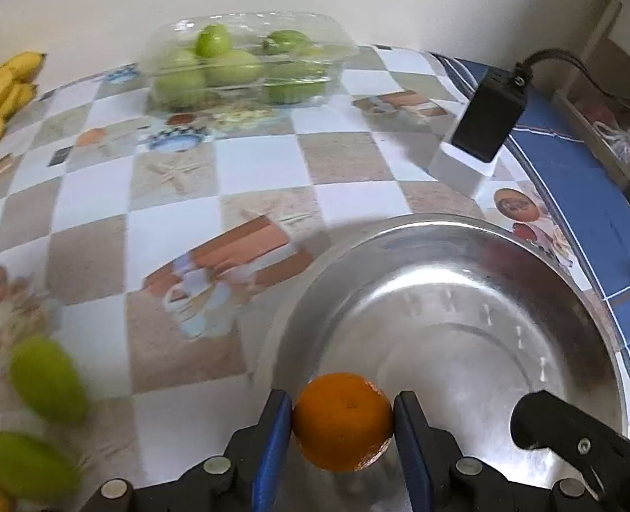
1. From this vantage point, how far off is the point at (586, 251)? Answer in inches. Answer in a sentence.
Relative to the camera, the point at (586, 251) sits at a depth of 10.3 in.
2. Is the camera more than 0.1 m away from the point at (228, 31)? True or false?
true
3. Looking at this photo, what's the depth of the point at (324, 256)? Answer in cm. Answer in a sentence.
From where the picture was taken, the point at (324, 256) is about 18.4 cm away.
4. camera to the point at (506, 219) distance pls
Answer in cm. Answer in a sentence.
The depth of the point at (506, 219) is 26.5 cm.
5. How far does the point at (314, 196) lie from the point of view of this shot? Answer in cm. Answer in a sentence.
The point at (314, 196) has a depth from the camera of 24.8 cm.
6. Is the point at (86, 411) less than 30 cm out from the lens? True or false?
true
